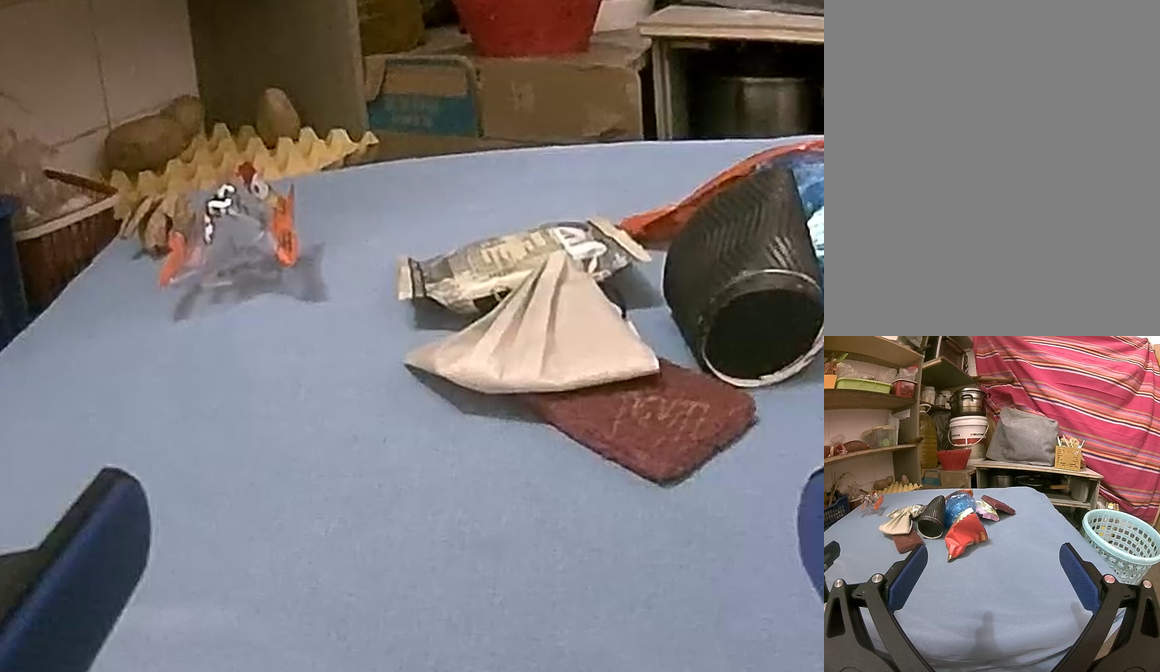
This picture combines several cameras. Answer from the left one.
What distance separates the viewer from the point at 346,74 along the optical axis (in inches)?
36.80

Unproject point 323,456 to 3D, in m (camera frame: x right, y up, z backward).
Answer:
(-0.035, -0.048, -0.308)

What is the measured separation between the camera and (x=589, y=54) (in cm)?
90.6

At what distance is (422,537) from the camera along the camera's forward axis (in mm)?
259

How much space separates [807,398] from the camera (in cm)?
29.2

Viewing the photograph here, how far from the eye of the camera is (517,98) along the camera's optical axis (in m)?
0.873

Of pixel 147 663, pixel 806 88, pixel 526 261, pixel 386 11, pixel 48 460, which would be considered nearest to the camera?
pixel 147 663

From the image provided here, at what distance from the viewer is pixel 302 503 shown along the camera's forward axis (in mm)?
284

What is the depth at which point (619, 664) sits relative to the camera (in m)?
0.201

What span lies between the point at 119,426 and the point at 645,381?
23.0 cm

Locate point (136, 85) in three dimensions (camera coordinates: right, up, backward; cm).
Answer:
(-36.6, 31.7, -94.8)

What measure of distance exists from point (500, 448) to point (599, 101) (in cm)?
62.8

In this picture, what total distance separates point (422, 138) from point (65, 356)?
24.97 inches

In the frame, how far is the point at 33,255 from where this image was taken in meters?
0.617

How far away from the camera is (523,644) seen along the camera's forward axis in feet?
0.701

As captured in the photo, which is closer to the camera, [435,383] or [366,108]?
[435,383]

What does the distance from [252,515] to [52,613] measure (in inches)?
7.90

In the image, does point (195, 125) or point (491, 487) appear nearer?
point (491, 487)

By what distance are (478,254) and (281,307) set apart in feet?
0.370

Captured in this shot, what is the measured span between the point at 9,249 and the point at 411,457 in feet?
1.386

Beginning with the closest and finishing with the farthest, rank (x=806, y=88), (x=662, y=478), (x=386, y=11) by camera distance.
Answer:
(x=662, y=478) < (x=806, y=88) < (x=386, y=11)

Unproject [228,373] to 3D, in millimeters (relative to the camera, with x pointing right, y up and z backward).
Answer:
(-89, -19, -374)
